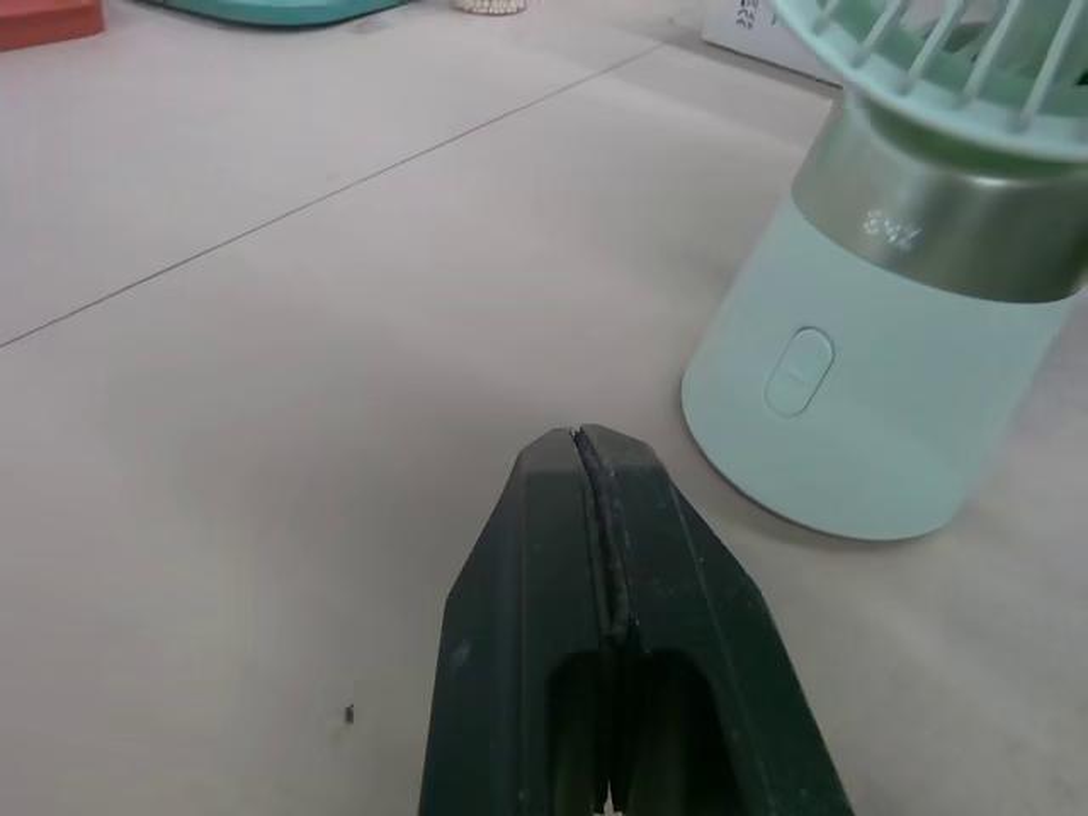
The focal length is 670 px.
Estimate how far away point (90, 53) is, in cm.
34.1
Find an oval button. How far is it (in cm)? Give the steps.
Position in the image: (799, 371)
Endpoints: (776, 412), (822, 333)
Size in the image = √((822 - 776)² + (412 - 333)²) = 91 px
Real size ≈ 2.2 cm
Distance from the camera = focal length × real size / size in the image = 670 × 2.2 / 91 = 16.2 cm
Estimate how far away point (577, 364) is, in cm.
20.2
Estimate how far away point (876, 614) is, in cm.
15.0
